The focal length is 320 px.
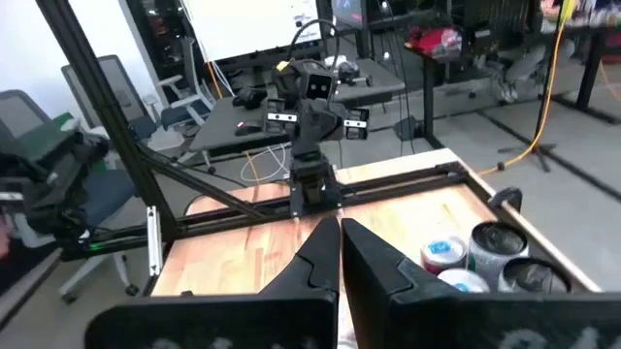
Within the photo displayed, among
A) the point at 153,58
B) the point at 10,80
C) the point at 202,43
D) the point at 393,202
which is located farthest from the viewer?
the point at 153,58

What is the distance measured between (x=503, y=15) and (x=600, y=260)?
155.9cm

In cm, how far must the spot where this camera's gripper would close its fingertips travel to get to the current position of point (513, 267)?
27.6

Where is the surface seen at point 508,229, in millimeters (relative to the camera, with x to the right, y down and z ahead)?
(215, 62, 348)

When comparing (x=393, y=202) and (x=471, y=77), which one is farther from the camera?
(x=471, y=77)

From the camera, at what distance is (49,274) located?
2058mm

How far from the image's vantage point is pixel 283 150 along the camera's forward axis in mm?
3014

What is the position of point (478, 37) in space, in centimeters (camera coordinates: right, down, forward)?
(107.1, -90.5, 205.1)

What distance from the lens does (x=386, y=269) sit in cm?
6.7

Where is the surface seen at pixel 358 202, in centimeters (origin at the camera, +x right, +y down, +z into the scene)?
(10.2, 6.8, 76.6)

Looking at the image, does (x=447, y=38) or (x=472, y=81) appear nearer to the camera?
(x=447, y=38)

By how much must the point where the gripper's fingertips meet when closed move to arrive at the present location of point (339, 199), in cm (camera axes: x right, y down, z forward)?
(4.4, 4.2, 65.0)

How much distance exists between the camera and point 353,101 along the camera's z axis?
41.80 inches

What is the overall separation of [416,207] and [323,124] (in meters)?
0.371

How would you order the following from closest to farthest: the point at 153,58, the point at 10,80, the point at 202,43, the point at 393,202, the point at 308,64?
1. the point at 308,64
2. the point at 393,202
3. the point at 10,80
4. the point at 202,43
5. the point at 153,58

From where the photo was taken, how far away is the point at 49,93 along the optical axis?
2.524 metres

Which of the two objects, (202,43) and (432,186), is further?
(202,43)

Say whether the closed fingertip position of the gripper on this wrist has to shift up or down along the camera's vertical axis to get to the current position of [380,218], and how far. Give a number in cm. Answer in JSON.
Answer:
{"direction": "down", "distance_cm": 8.2}

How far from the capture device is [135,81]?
119.58 inches

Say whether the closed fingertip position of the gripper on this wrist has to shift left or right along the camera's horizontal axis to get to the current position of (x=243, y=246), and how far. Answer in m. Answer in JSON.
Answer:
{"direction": "left", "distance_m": 0.176}

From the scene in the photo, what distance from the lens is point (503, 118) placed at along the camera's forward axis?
2.935 meters

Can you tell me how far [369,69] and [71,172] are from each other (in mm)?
1056

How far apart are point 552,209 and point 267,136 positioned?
1.763 metres

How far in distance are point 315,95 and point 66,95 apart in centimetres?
302.0

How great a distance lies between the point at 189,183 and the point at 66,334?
1.614 metres

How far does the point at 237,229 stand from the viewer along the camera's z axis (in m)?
0.766

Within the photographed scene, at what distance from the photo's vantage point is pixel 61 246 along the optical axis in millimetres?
745
